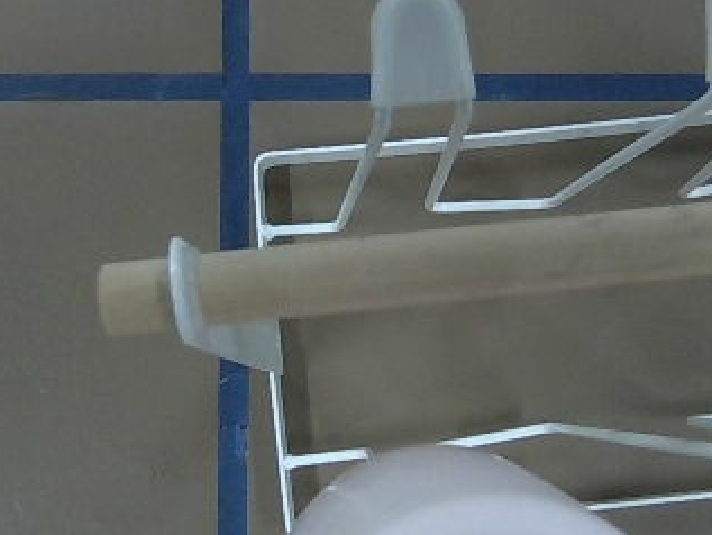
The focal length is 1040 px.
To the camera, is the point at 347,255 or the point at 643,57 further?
the point at 643,57

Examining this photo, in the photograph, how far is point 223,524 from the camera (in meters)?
0.350

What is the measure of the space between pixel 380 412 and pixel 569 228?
17.9 centimetres

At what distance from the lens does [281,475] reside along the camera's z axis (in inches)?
13.61

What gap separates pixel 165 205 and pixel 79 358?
2.35 inches

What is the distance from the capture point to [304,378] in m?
0.355

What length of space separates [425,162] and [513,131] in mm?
32

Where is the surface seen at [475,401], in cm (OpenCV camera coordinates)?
(4.0, 4.5, 35.2)

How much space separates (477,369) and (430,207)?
58mm

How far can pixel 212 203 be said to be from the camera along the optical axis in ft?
1.200

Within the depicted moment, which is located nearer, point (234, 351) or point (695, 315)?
point (234, 351)

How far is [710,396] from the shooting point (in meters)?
0.349

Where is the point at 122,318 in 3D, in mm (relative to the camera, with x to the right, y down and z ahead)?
(-41, 9, 187)

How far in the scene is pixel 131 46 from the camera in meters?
0.375

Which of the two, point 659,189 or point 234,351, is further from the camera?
point 659,189

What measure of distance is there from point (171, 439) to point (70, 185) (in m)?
0.095

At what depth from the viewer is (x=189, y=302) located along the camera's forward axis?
0.184 meters

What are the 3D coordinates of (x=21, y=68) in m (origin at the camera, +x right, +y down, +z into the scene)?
(-0.117, -0.070, 0.375)

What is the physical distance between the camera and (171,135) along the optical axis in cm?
37.0

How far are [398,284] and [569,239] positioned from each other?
31 millimetres

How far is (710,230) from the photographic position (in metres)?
0.183

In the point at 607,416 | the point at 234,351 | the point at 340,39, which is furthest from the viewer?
the point at 340,39

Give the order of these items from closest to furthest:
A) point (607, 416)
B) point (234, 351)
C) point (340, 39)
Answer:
point (234, 351) → point (607, 416) → point (340, 39)
